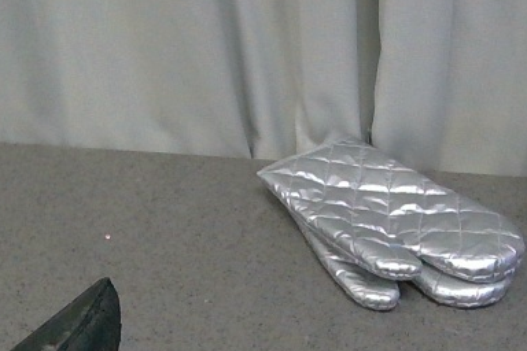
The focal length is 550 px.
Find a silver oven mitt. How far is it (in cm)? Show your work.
Position in the image: (394, 225)
Edges: (260, 170), (502, 297)
Apparent span = √((502 - 260)² + (297 - 170)²) = 273 px
Actual span ≈ 27.8 cm
Depth = focal length · actual span / apparent span = 550 · 27.8 / 273 = 56.0 cm
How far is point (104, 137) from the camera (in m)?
0.718
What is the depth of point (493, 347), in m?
0.459
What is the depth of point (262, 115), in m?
0.684
